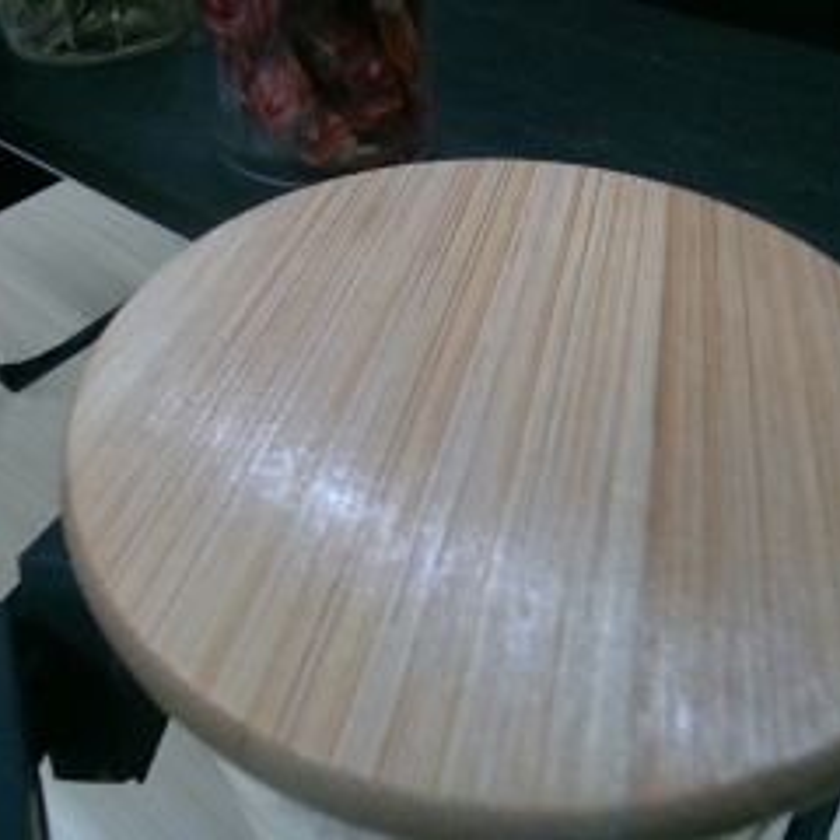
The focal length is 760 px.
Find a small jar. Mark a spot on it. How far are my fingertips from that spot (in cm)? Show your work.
Where the fingertips would meet: pixel (457, 463), depth ≈ 11.2 cm
Small jar: pixel (323, 61), depth ≈ 18.2 cm
Forward = object depth − fingertip depth = 18.2 − 11.2 = 7.0 cm
Right of the fingertips ≈ -2.7 cm
Down from the fingertips ≈ -9.2 cm
Distance = √(forward² + right² + down²) = √(7.0² + (-2.7)² + (-9.2)²) = 11.9 cm
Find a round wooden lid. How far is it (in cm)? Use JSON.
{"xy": [530, 516], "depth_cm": 6.8}
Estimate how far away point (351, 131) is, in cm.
19.3
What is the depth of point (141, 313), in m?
0.088
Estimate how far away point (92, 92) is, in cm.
23.9
